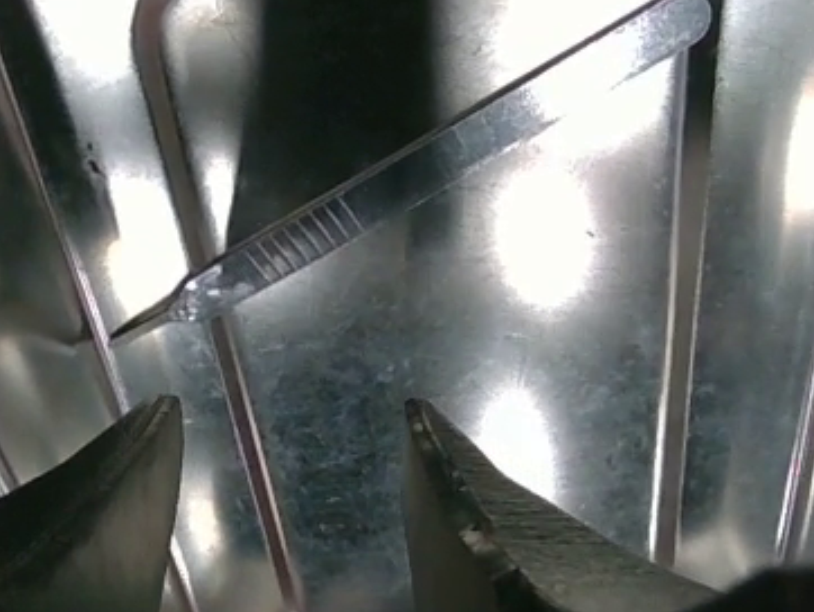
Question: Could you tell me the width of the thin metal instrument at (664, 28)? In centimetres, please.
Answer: I'd say 1.0 cm.

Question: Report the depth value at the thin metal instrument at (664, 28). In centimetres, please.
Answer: Roughly 14.0 cm.

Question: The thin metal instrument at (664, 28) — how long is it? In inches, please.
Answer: I'd say 4.9 in.

